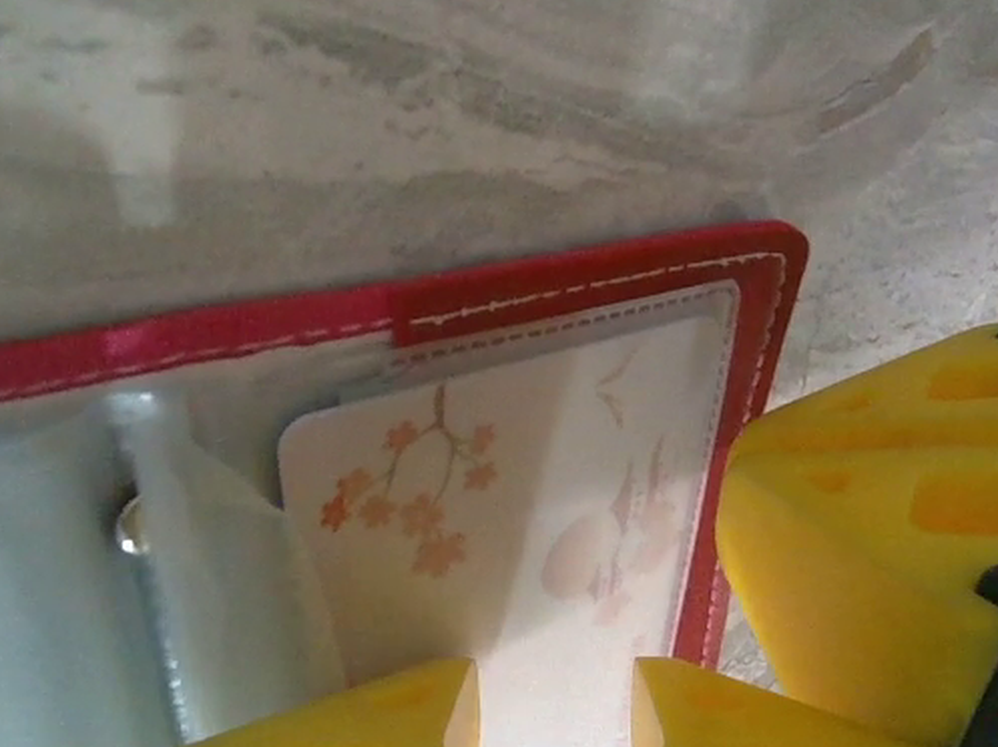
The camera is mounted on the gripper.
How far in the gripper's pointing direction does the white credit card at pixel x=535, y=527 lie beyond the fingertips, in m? About 0.006 m.
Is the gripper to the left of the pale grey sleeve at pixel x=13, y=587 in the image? No.
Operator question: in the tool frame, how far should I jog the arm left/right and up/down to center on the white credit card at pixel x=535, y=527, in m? 0.002 m left, 0.020 m up.
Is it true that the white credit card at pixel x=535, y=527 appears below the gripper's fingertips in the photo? No.
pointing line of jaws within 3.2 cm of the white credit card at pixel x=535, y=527 Yes.
